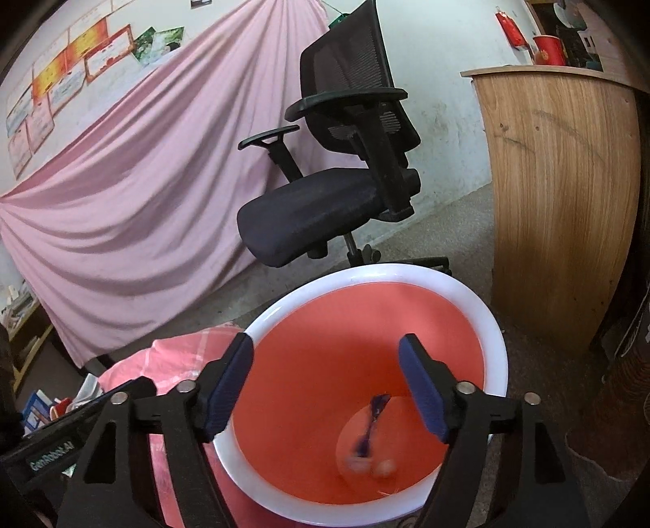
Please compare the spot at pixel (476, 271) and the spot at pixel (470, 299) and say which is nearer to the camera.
The spot at pixel (470, 299)
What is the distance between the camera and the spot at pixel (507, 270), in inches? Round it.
22 inches
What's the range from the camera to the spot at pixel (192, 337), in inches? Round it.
13 inches
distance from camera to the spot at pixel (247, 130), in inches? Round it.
33 inches
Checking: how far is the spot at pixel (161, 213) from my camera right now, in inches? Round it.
33 inches
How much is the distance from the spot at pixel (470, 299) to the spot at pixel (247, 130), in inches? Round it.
38 inches
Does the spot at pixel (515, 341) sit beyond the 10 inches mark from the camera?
Yes
